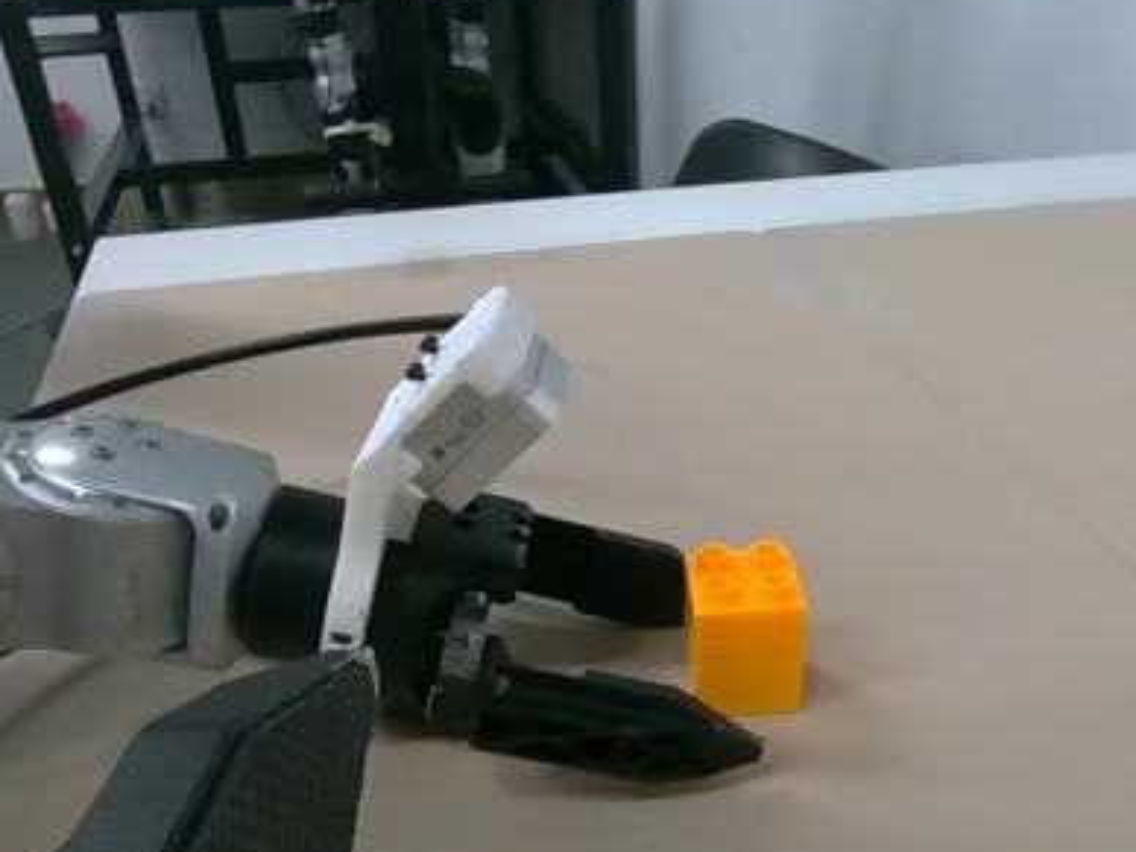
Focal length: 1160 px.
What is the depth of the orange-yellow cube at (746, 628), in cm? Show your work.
Real size ≈ 3.1 cm
Edge pixels: (689, 628), (806, 628)
Apparent size = 806 - 689 = 117 px
Distance from the camera = focal length * real size / apparent size = 1160 * 3.1 / 117 = 30.7 cm
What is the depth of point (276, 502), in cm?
29.8
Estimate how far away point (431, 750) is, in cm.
31.2
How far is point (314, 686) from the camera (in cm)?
8.7
